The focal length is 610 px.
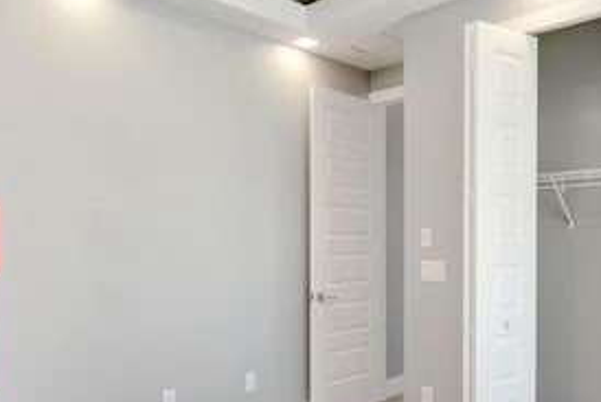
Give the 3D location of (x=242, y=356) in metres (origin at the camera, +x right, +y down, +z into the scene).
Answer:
(-0.38, 1.05, 4.03)

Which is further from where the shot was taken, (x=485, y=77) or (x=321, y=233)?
(x=321, y=233)

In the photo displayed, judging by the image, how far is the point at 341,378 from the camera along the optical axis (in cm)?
452

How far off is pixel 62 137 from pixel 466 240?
216 cm

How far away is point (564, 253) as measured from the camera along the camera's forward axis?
371 cm

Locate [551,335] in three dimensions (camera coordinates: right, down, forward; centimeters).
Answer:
(161, 86, 374)

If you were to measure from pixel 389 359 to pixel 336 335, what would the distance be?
108cm

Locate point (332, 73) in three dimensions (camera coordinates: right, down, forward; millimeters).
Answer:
(263, -982, 4754)

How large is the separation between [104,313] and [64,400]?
19.1 inches

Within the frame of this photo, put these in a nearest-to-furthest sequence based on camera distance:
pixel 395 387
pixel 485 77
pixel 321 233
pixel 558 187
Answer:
pixel 485 77 < pixel 558 187 < pixel 321 233 < pixel 395 387

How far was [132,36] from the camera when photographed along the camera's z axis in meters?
3.57

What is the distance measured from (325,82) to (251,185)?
3.67ft

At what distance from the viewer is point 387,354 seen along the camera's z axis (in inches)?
209

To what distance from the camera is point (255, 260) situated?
415 cm

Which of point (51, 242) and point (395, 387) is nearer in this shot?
point (51, 242)

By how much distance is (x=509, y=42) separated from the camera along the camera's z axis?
3.17 metres

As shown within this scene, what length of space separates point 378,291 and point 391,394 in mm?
1025

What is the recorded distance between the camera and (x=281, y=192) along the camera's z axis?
14.2 ft

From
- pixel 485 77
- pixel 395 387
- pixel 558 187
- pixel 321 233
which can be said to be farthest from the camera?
pixel 395 387

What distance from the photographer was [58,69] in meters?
3.26

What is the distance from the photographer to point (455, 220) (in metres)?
3.55

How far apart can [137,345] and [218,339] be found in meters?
0.57

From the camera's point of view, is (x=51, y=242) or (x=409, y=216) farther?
(x=409, y=216)
